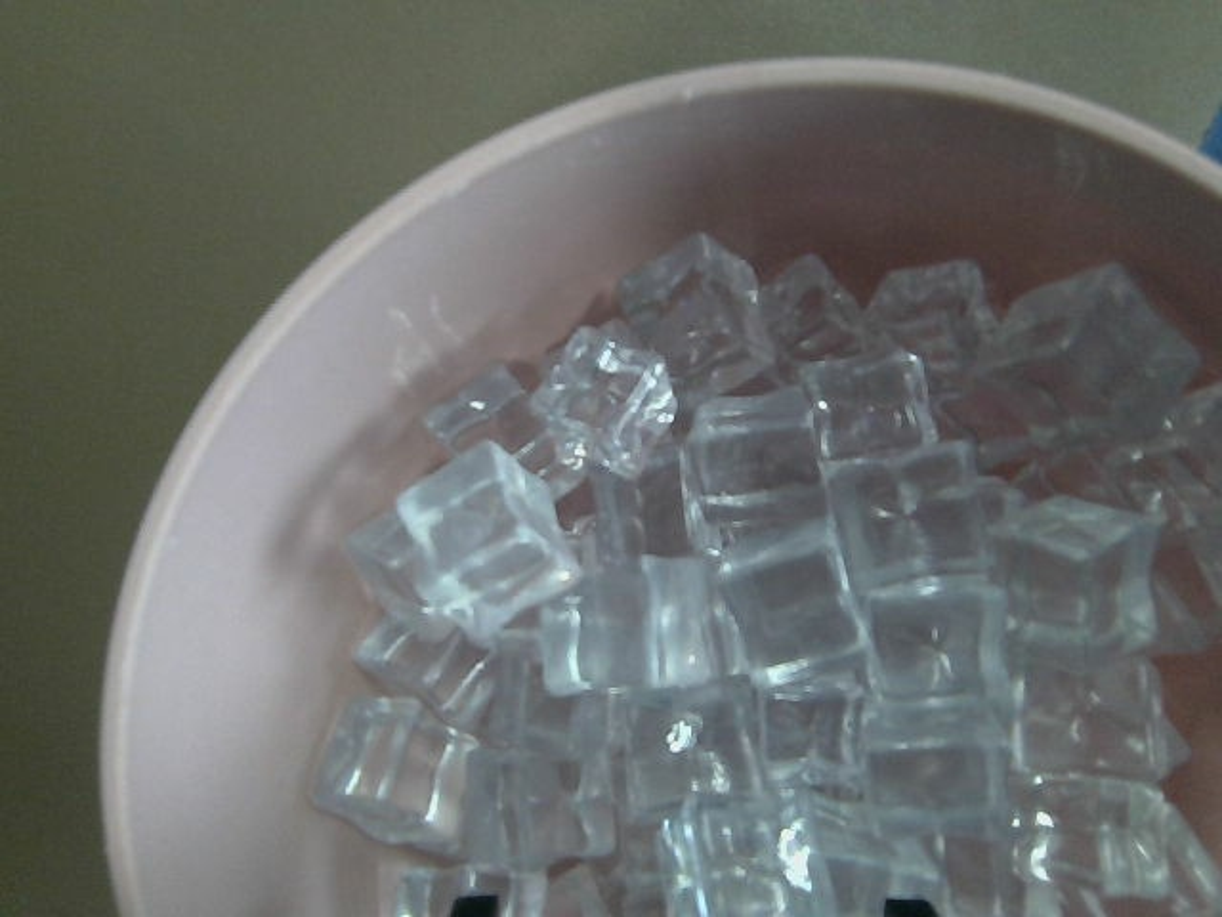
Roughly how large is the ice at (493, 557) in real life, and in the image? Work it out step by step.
Physical size ≈ 2.8 cm
Endpoints: (438, 470), (526, 609)
Size in the image = sqrt((526 - 438)^2 + (609 - 470)^2) = 165 px
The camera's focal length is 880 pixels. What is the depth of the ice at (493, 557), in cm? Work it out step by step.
Distance = focal length * physical size / size in the image = 880 * 2.8 / 165 = 14.9 cm
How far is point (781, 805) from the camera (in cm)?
15.8
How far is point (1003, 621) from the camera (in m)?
0.15
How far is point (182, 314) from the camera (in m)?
0.22
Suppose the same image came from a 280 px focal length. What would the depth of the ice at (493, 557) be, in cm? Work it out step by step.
Distance = focal length * physical size / size in the image = 280 * 2.8 / 165 = 4.8 cm
